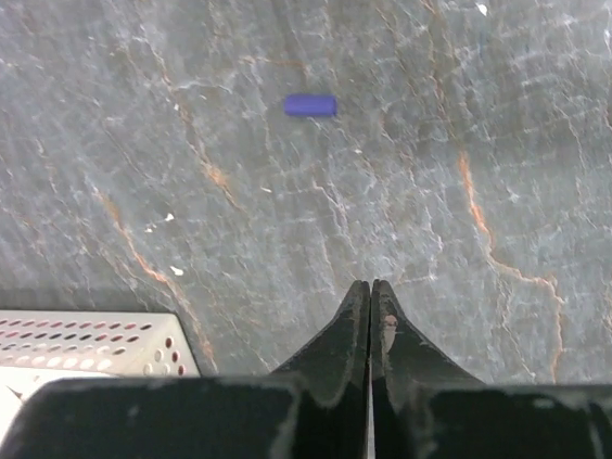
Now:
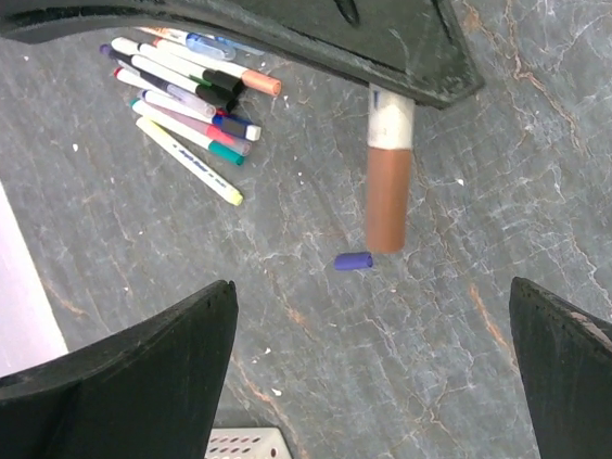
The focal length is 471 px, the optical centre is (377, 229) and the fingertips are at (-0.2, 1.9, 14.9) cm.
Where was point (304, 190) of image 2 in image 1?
out of view
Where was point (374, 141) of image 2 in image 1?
out of view
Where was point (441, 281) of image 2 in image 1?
[424, 145]
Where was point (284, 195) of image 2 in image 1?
out of view
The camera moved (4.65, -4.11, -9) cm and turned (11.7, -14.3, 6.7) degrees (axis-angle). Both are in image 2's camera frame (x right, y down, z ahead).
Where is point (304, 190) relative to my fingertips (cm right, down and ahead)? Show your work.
Same point in image 1: out of view, so can't triangulate
Estimated depth ≈ 38.7 cm
Right of the camera = (x − centre x) × depth / focal length = (304 − 377) × 38.7 / 471 = -6.0 cm
Down from the camera = (y − centre y) × depth / focal length = (190 − 229) × 38.7 / 471 = -3.2 cm
From the fingertips = (right, down, depth) − fingertips = (-6.0, -3.2, 38.7) − (-0.2, 1.9, 14.9) = (-5.8, -5.1, 23.8) cm
Between the fingers? no
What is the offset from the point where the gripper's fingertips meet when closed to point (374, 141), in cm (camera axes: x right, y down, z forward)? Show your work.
Same point in image 1: out of view, so can't triangulate
Estimated depth ≈ 13.1 cm
Right of the camera = (x − centre x) × depth / focal length = (374 − 377) × 13.1 / 471 = -0.1 cm
Down from the camera = (y − centre y) × depth / focal length = (141 − 229) × 13.1 / 471 = -2.4 cm
From the fingertips = (right, down, depth) − fingertips = (-0.1, -2.4, 13.1) − (-0.2, 1.9, 14.9) = (0.1, -4.3, -1.8) cm
Between the fingers? no
